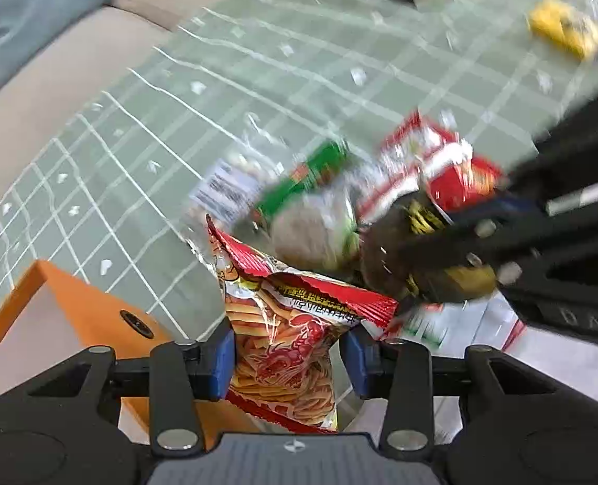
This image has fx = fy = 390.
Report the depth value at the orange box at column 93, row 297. 212 mm
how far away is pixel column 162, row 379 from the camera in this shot 81 mm
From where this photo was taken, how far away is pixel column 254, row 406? 139 mm
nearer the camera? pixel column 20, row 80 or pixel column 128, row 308 Pixel column 128, row 308
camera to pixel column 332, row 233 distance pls 215 mm
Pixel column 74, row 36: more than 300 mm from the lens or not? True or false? True
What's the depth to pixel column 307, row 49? 368 mm
